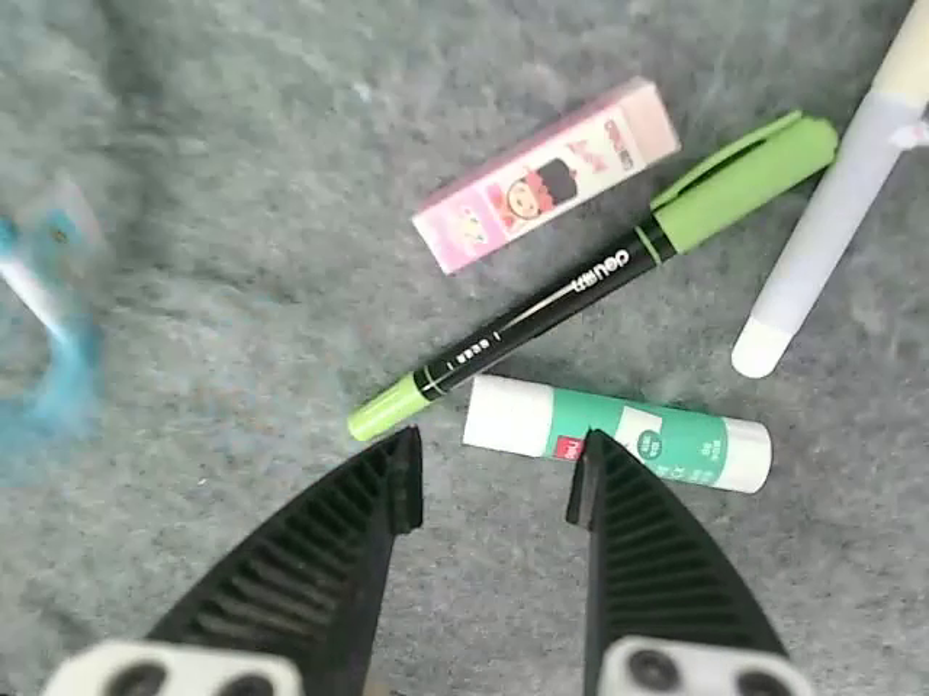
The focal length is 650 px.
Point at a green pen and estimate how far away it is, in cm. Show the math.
Pixel: (582, 276)
Endpoints: (366, 402), (830, 127)
Apparent size = √((830 − 366)² + (402 − 127)²) = 539 px
Actual size ≈ 13.5 cm
Distance from the camera = focal length × actual size / apparent size = 650 × 13.5 / 539 = 16.3 cm
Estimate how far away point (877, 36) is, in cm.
14.3
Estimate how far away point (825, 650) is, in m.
0.23
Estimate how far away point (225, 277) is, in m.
0.17
